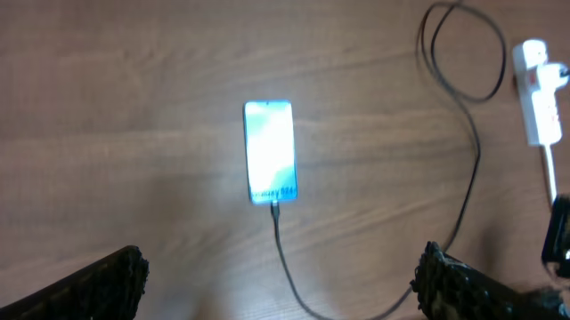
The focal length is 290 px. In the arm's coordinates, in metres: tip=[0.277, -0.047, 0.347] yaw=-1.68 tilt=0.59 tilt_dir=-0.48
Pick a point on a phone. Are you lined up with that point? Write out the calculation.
Phone: at (269, 151)
Where the gripper would land: (229, 201)
Gap right in the image ≈ 0.059 m
Gap up in the image ≈ 0.078 m
Image right, in the arm's axes = (cos(yaw), sin(yaw)) = (cos(-1.68), sin(-1.68)) = (-0.109, -0.994)
Image up, in the arm's axes = (-sin(yaw), cos(yaw)) = (0.994, -0.109)
Move = gap right × image right + gap up × image up = 0.059 × (-0.109, -0.994) + 0.078 × (0.994, -0.109) = (0.071, -0.067) m
Target = tip + move = (0.277, -0.047) + (0.071, -0.067) = (0.348, -0.114) m
Distance to move = √(0.071² + (-0.067)²) = 0.098 m
Lined up (within 0.02 m)? 0.098 ≥ 0.02, so no
